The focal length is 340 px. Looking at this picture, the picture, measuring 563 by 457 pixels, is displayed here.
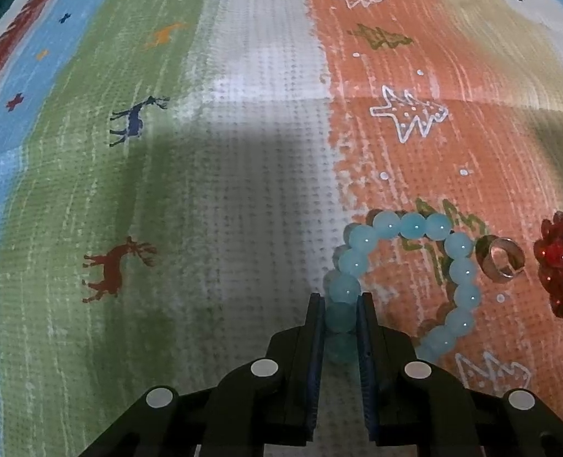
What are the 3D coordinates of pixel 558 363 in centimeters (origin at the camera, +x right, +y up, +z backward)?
(11.8, -6.2, -10.3)

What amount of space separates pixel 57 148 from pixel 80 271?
0.081m

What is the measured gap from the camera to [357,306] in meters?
0.116

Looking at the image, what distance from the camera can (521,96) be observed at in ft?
0.541

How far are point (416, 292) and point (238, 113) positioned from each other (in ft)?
0.384

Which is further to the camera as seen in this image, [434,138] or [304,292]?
[434,138]

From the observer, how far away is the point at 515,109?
16.0 centimetres

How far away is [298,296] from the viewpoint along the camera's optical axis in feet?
0.408

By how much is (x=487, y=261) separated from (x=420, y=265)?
3.3cm

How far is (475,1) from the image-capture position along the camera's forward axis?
0.215 metres

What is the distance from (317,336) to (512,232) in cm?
10.6

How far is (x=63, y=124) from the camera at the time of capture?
0.169 metres

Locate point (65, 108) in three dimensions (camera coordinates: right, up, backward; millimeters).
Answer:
(-142, 73, -175)

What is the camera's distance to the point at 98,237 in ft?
0.451

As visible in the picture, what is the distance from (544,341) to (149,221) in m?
0.180

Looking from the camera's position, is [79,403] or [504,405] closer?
[504,405]

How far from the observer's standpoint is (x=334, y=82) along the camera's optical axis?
16.7 cm

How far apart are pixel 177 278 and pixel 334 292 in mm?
61

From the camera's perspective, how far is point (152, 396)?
0.071 m

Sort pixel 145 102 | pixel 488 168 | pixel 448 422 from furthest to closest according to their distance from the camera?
pixel 145 102
pixel 488 168
pixel 448 422

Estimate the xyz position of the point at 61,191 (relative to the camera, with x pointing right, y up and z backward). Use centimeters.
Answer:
(-11.6, 1.8, -14.9)

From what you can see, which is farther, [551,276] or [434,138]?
[434,138]

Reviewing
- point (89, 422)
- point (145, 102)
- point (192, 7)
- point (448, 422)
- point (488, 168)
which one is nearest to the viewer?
point (448, 422)
